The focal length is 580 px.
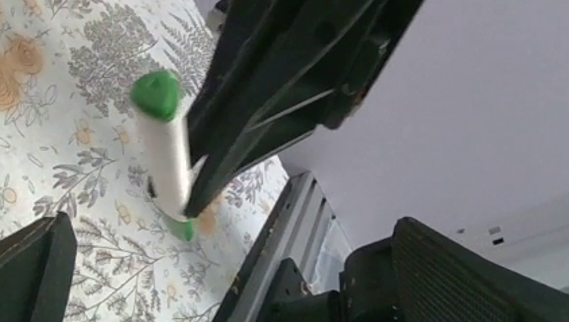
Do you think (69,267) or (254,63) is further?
(254,63)

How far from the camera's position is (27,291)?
109 mm

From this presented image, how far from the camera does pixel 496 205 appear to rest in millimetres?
788

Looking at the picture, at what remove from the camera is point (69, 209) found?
1.183 ft

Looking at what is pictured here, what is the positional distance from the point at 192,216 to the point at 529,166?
650 mm

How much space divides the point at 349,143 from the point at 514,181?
8.45 inches

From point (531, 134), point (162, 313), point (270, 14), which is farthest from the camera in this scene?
point (531, 134)

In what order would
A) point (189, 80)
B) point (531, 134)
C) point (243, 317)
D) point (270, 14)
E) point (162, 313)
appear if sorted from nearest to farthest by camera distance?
point (270, 14) → point (162, 313) → point (243, 317) → point (189, 80) → point (531, 134)

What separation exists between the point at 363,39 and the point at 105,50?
0.313 m

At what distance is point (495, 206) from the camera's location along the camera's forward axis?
0.789 meters

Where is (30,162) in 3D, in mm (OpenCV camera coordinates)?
(-157, 1, 345)

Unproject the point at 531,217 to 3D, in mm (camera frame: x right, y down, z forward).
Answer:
(182, 42, 446)

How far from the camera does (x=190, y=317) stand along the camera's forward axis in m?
0.435

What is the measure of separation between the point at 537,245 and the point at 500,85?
35.1 centimetres

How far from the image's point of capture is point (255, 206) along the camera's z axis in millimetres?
612

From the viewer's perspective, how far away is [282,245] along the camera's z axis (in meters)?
0.630

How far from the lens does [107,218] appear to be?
1.284ft

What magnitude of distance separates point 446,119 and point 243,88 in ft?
1.960

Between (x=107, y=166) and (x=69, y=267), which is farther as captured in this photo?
(x=107, y=166)

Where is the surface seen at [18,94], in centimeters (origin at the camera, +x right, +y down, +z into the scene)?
(-17.1, -4.2, 35.7)

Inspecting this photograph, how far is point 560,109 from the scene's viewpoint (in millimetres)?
728

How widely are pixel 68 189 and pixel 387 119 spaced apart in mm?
494

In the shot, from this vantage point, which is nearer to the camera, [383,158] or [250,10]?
[250,10]
